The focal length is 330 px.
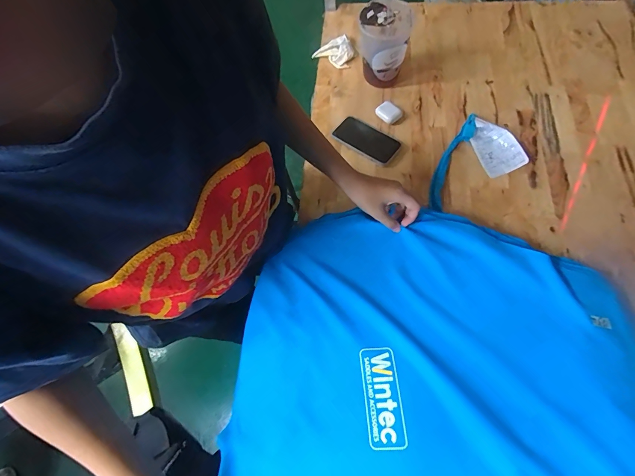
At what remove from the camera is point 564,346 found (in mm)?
477

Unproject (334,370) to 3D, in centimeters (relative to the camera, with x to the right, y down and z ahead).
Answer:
(2.5, 19.4, 48.8)

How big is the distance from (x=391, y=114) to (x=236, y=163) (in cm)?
54.1

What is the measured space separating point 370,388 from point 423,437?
9.0 centimetres

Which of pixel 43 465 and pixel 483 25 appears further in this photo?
pixel 43 465

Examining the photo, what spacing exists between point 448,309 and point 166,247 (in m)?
0.42

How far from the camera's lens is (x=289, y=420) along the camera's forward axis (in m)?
0.47

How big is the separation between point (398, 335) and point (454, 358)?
0.279ft

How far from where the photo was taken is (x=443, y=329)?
50.3 centimetres

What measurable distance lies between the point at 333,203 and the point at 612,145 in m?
0.58

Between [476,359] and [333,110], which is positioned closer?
[476,359]

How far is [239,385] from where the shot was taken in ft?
1.68

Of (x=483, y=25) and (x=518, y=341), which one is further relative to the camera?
(x=483, y=25)

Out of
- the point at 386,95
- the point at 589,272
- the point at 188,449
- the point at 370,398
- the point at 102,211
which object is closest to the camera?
the point at 102,211

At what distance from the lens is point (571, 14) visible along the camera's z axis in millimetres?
848

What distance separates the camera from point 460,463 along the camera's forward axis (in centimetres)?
43.1

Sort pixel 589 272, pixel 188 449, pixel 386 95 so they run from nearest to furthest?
pixel 589 272, pixel 188 449, pixel 386 95

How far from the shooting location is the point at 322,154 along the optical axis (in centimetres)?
50.9

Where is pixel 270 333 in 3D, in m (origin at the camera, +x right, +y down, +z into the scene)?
(-0.075, 0.151, 0.526)

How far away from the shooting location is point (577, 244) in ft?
1.94

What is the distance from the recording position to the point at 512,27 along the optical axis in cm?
83.0

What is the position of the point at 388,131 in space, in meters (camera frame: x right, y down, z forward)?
(0.156, -0.233, 0.730)

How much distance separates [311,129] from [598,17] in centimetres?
86.4
